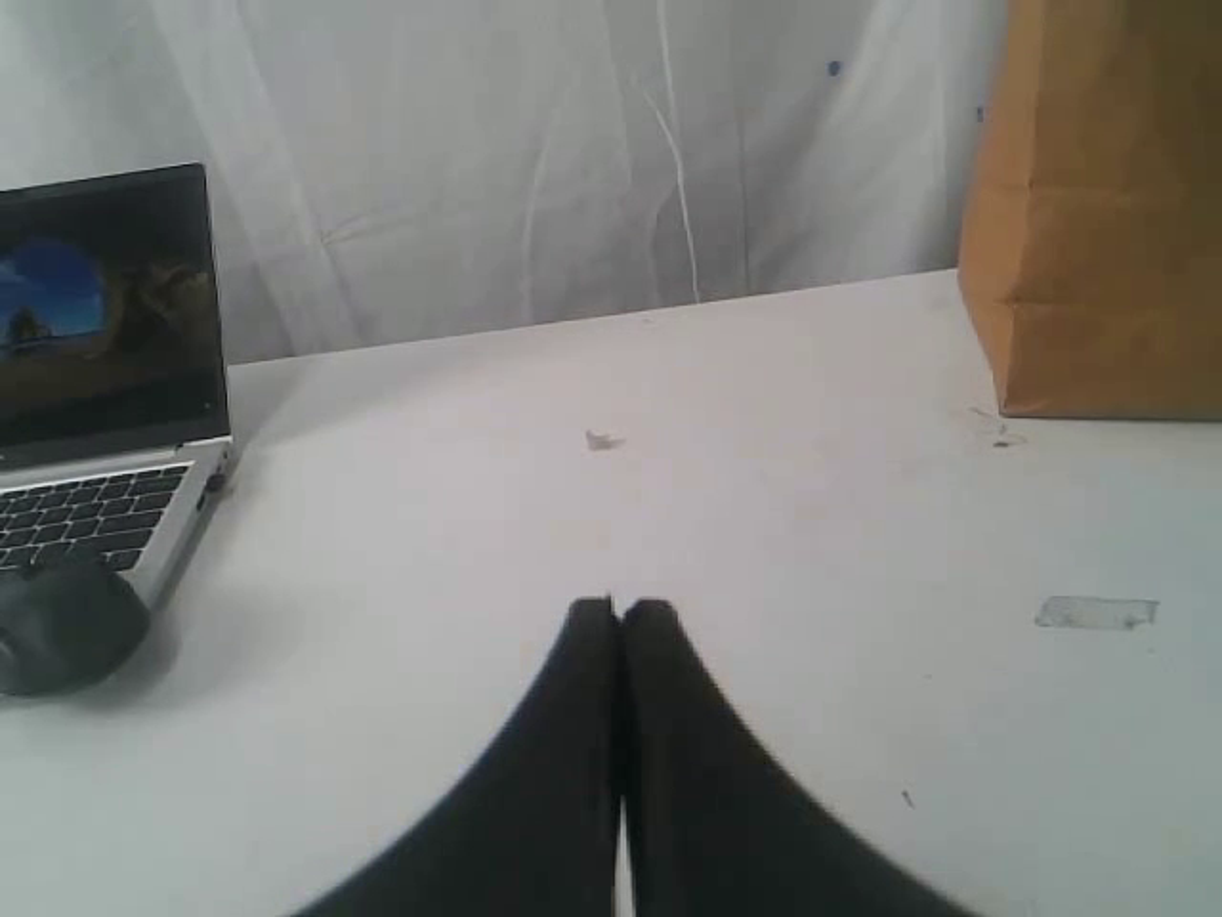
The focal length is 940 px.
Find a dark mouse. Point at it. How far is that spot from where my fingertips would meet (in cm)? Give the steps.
Where the fingertips would meet: pixel (620, 666), depth ~ 12.0 cm
Dark mouse: pixel (58, 623), depth ~ 44.0 cm
Ahead = object depth - fingertip depth = 44.0 - 12.0 = 32.0 cm
Right of the fingertips ~ -25.6 cm
Down from the fingertips ~ 6.4 cm
Total distance = sqrt(ahead**2 + right**2 + down**2) = sqrt(32.0**2 + (-25.6)**2 + 6.4**2) = 41.5 cm
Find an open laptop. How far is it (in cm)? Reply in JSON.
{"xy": [107, 383], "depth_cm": 63.5}
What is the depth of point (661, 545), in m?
0.500
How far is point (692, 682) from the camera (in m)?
0.094
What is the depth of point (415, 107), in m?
0.765
